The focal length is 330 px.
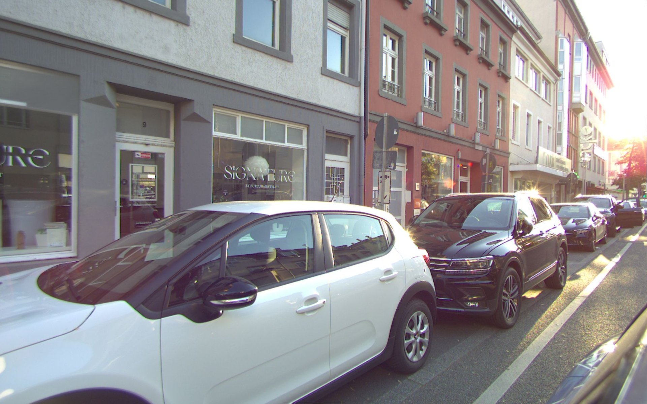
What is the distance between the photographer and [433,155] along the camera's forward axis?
1291 cm

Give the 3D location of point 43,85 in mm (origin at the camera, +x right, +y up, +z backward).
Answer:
(-3814, 1498, -4629)

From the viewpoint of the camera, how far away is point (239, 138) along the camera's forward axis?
21.9ft

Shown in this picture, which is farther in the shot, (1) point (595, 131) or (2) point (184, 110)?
(1) point (595, 131)

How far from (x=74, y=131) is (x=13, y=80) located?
87 cm

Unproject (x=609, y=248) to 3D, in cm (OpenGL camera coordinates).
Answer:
(891, -149, -1028)

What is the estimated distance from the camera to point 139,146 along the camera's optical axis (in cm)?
586

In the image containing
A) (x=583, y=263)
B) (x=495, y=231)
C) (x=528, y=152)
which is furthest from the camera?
(x=528, y=152)

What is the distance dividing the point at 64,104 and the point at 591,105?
42674 millimetres

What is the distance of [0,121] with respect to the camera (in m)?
7.62

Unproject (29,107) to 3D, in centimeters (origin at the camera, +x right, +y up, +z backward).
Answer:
(-389, 117, -449)

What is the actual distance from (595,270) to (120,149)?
9680mm

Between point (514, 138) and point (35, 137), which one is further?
point (514, 138)

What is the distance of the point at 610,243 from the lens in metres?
11.6

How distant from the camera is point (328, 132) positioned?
852cm

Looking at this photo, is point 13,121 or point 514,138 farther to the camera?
point 514,138

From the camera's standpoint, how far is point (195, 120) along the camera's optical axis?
6.09 m

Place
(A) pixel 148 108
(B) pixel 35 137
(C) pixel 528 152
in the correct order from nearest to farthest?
(A) pixel 148 108 → (B) pixel 35 137 → (C) pixel 528 152

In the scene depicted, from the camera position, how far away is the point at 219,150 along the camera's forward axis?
39.0 feet

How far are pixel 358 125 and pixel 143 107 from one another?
5.20 meters

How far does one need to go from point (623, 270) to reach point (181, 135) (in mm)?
9386

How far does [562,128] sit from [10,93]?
29409 mm

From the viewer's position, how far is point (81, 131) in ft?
15.8
